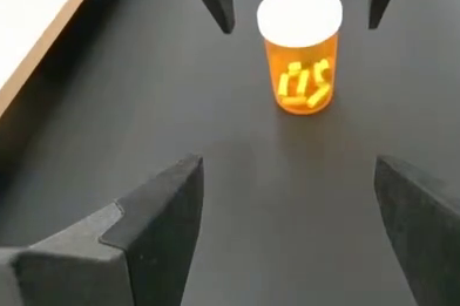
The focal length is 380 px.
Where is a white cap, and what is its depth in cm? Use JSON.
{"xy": [299, 15], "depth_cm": 20.2}
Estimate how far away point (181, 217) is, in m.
0.084
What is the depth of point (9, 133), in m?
0.267
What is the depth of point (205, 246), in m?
0.196
